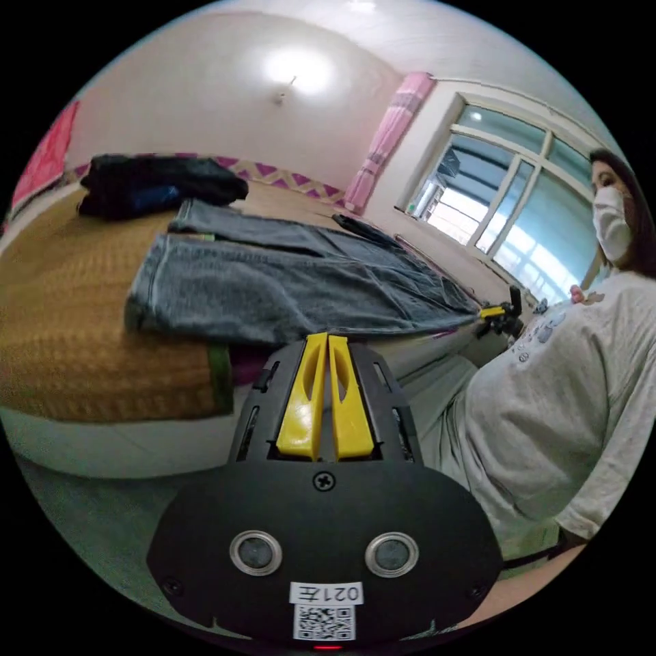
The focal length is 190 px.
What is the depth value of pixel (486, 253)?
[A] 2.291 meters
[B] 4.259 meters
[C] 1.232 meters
[C] 1.232 meters
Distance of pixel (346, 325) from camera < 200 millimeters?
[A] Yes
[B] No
[B] No
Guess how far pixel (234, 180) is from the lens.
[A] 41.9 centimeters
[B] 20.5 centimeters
[A] 41.9 centimeters
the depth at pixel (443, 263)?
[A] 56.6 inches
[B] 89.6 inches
[A] 56.6 inches
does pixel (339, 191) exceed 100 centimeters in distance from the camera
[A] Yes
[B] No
[A] Yes
